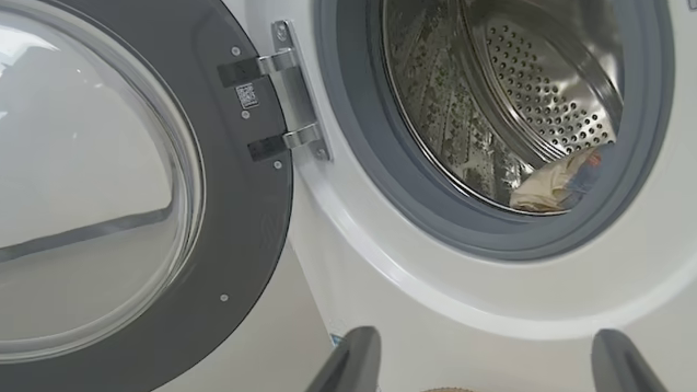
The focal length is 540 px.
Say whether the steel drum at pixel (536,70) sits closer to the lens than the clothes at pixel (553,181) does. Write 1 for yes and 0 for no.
0
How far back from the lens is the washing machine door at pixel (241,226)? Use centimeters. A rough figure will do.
60 centimeters.
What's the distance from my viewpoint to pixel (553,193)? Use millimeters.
567 millimeters.
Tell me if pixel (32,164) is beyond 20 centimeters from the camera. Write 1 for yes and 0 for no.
1
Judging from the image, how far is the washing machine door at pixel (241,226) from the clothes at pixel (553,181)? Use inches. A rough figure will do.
13 inches.
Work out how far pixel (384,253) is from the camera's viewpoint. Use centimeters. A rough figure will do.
63 centimeters.
